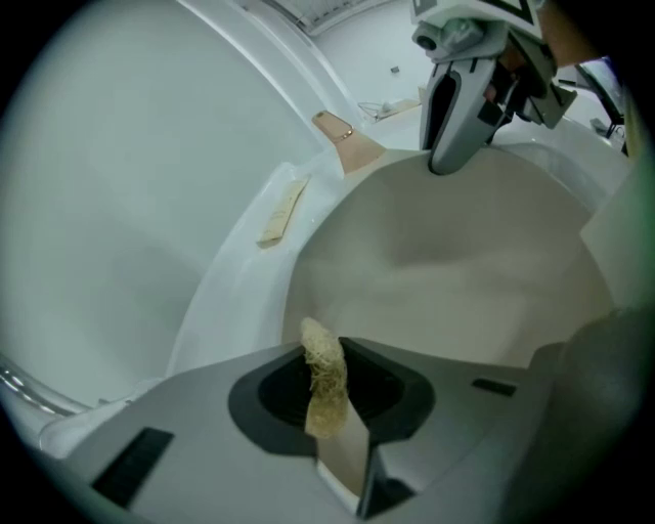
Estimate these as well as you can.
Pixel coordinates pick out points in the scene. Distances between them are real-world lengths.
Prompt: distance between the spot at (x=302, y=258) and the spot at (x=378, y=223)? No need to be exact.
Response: approximately 9 centimeters

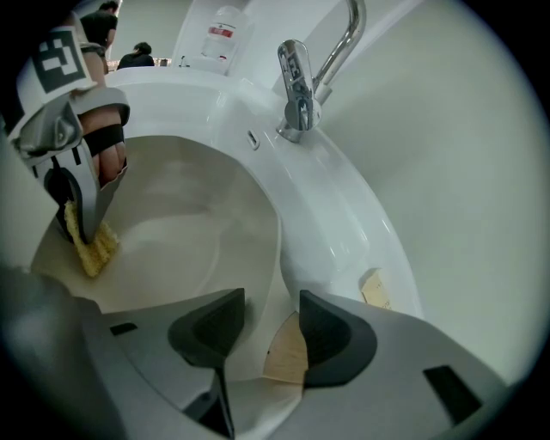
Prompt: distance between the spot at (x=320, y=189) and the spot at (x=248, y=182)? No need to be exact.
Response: approximately 10 centimeters

